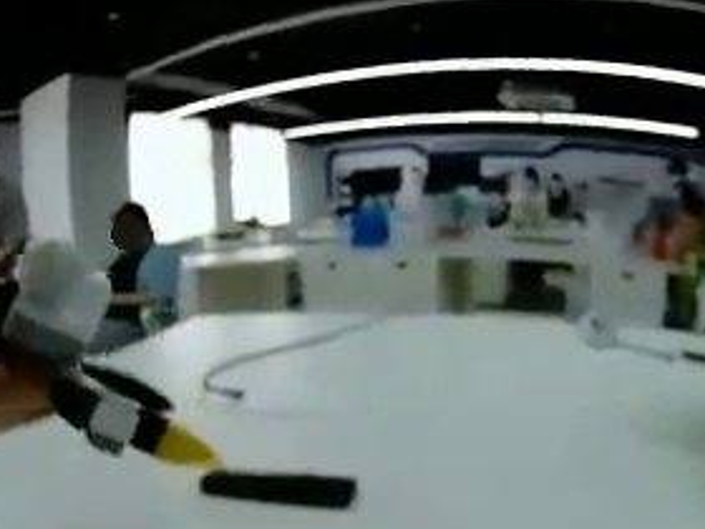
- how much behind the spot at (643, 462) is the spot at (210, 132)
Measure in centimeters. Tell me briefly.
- 493 centimeters farther.
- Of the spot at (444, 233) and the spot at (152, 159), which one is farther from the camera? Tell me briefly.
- Looks like the spot at (152, 159).
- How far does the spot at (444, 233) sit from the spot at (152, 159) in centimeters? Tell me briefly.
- Roughly 289 centimeters in a straight line.
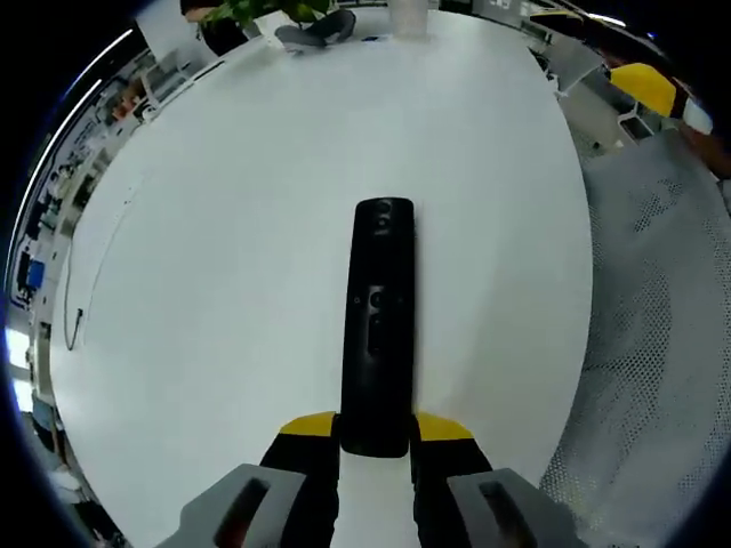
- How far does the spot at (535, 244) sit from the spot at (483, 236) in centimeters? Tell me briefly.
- Roughly 4 centimeters in a straight line.
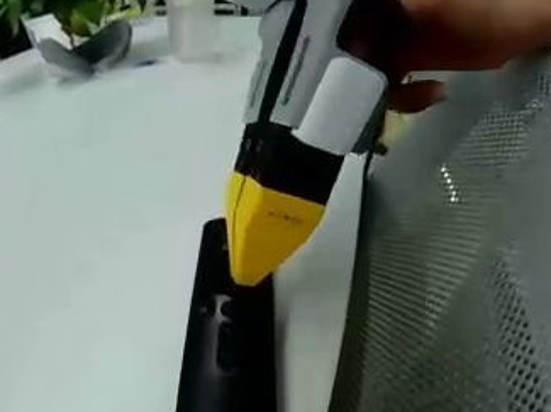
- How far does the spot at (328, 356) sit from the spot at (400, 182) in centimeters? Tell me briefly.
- Roughly 13 centimeters in a straight line.
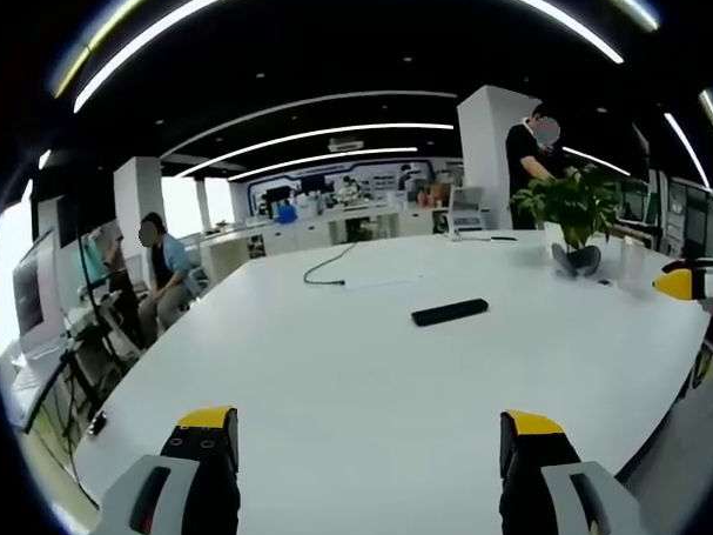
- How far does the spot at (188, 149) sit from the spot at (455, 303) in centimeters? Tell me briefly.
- Roughly 498 centimeters in a straight line.
